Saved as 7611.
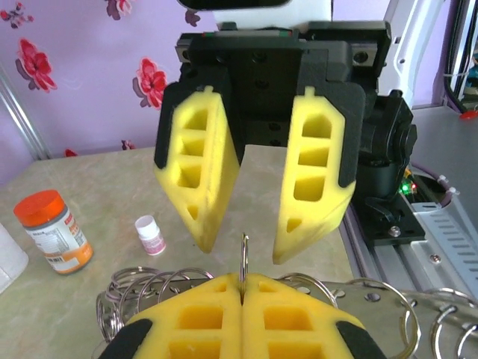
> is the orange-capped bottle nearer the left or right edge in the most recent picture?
Left
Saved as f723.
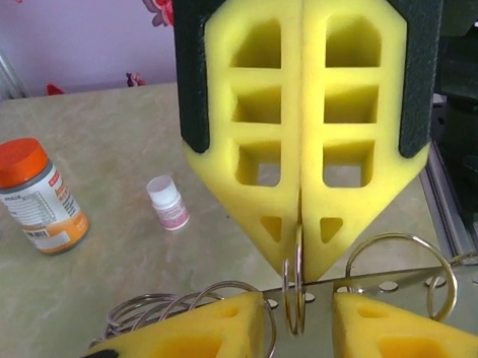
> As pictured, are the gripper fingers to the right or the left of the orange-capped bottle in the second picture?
Right
